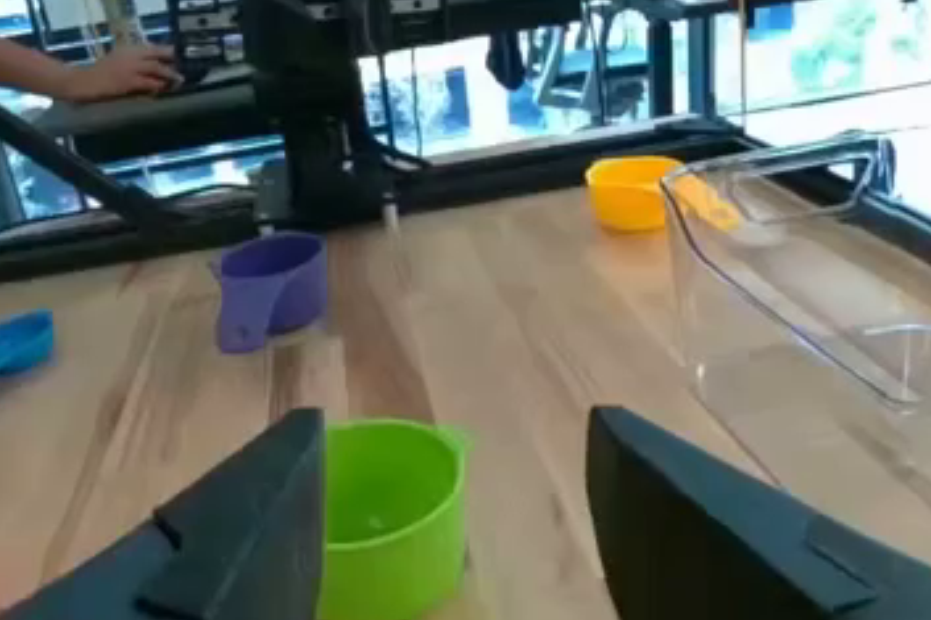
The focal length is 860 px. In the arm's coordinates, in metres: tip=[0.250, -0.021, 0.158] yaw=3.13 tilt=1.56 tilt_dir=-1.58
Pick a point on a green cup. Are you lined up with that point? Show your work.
Green cup: pixel (396, 468)
Where the gripper would land if lowered vertically: below the image
Offset right in the image ≈ -0.023 m
Offset up in the image ≈ 0.209 m
Image right, in the arm's axes = (cos(yaw), sin(yaw)) = (cos(3.13), sin(3.13)) = (-1.000, 0.012)
Image up, in the arm's axes = (-sin(yaw), cos(yaw)) = (-0.012, -1.000)
Move = offset right × image right + offset up × image up = -0.023 × (-1.000, 0.012) + 0.209 × (-0.012, -1.000) = (0.020, -0.209) m
Goal = tip + move = (0.250, -0.021) + (0.020, -0.209) = (0.270, -0.230) m
Distance to move = √(0.020² + (-0.209)²) = 0.210 m
Lined up (within 0.02 m)? 0.210 ≥ 0.02, so no
